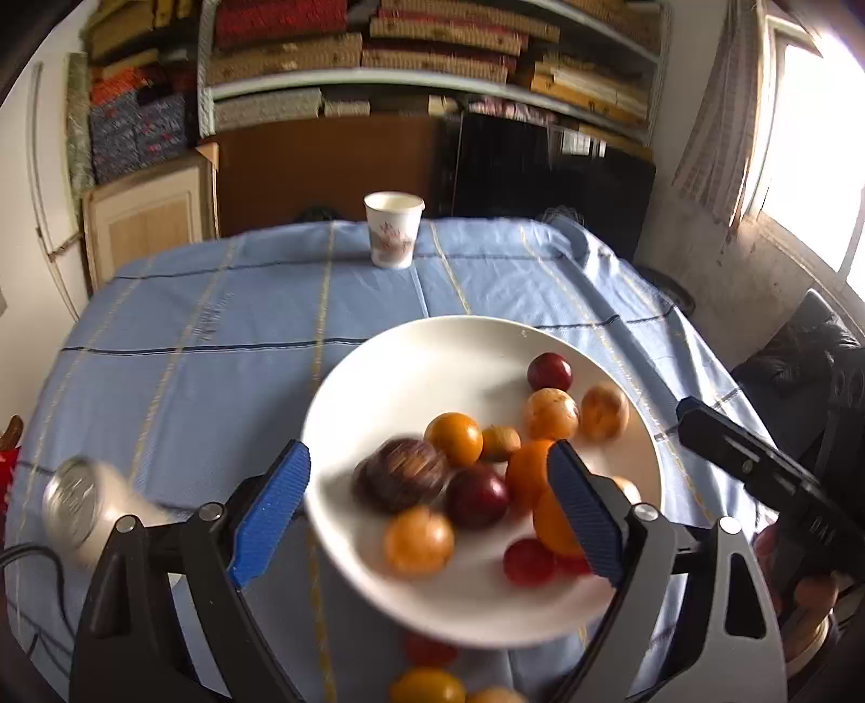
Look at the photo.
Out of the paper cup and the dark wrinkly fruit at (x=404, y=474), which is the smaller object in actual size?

The dark wrinkly fruit.

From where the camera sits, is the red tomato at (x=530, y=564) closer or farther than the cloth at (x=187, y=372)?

Closer.

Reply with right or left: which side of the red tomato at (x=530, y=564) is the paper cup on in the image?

Left.

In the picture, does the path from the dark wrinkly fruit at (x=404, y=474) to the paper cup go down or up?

Up.

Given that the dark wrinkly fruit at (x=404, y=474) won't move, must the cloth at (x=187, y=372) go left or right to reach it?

Right.

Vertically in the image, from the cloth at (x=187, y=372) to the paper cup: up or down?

Up.

